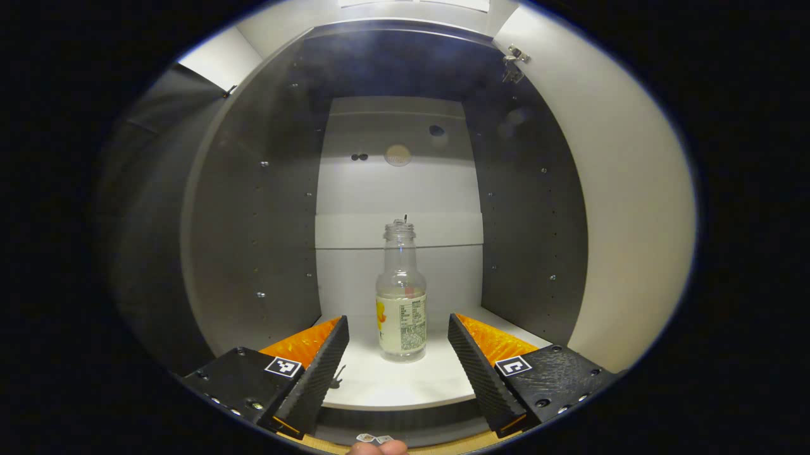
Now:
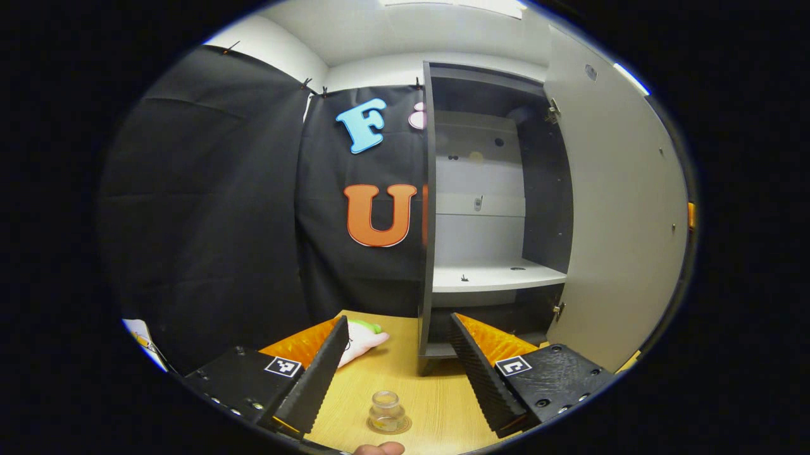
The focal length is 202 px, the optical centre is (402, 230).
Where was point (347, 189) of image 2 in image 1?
hidden
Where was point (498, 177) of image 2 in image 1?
[437, 182]
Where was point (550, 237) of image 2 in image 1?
[531, 281]
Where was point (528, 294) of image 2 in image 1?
hidden
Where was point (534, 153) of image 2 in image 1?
[492, 139]
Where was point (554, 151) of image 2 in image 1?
[525, 123]
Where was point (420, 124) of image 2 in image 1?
hidden
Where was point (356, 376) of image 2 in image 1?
out of view
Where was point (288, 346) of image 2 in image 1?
on the gripper
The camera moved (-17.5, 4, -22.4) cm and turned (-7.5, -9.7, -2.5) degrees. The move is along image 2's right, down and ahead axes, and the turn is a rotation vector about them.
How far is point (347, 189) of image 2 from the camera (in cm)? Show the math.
In image 1: hidden, so can't triangulate
Depth ≈ 79.6 cm
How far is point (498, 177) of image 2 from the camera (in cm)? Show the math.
In image 1: (437, 182)
Lens distortion: too large to triangulate
Depth ≈ 57.8 cm
